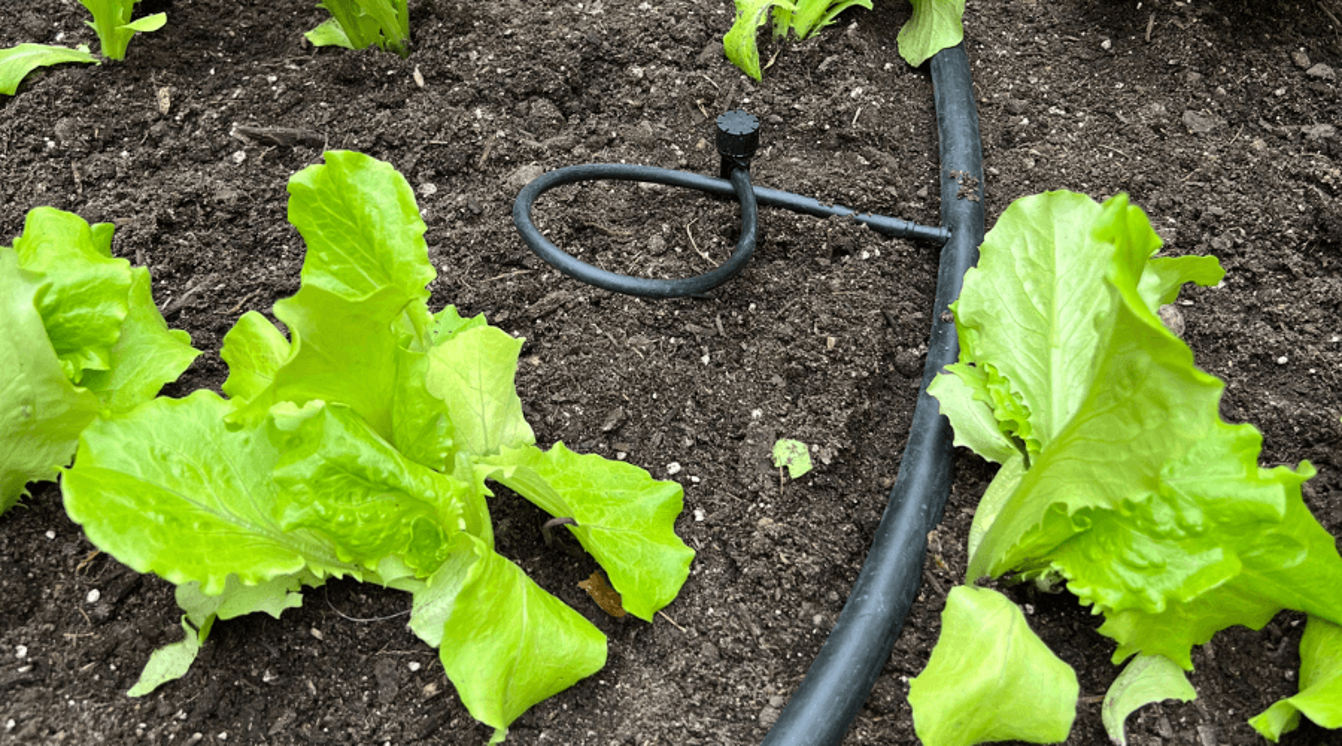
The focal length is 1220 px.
[request] Determine the distance from the lettuce leaf at x=190, y=496 to the spot at x=425, y=161. Round it. Say it as you would aloud.
[reply] Twenty-six centimetres.
[request] What's the range from the camera to the spot at x=425, y=161? Round it. Say it as you would aloud.
[reply] Sixty-five centimetres.
[request] Quick one: the lettuce leaf at x=190, y=496 nearer the lens than the looped black tubing at x=698, y=184? True or false?
[reply] True.
[request] Depth reading at the spot at x=543, y=543? Round it. Say it as you would aloud.
[reply] Fifty-three centimetres.
[request] How far back from the lens is the spot at x=334, y=618? Round it. Say it as you would aloud.
[reply] Fifty centimetres.
[request] Please report the distance between the lens and the spot at x=15, y=400. Round it. Say it as you would aloud.
[reply] Forty-eight centimetres.
[request] how far is it the spot at x=543, y=543 to the looped black tubing at x=698, y=184
Round it. Say it as you would aloud.
[reply] Twenty-one centimetres.
